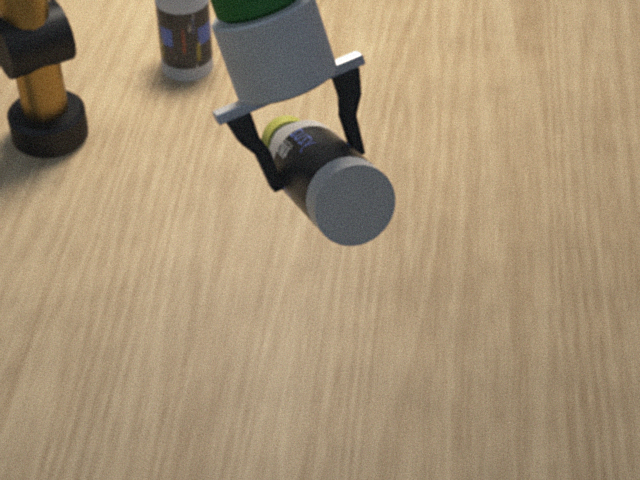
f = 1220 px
Which one is deeper in the image, the point at 558,405 or the point at 175,5?
The point at 175,5, I'd say.
Next, the distance between the bottle @ 330,180 and the point at 175,5.
I get 63 cm.
From the camera, how far is the bottle @ 330,180?
63 cm, roughly.
Work out how far the point at 367,229 is from the camera's viewpoint.
Maybe 64 cm.
Which has more distance from the camera: the point at 560,13 or the point at 82,202?
Looks like the point at 560,13.
how far away is the point at 41,111 from the camera in this shot
115 cm.
Where along the depth axis is the point at 24,89, counting from the camera?
The point at 24,89 sits about 114 cm away.
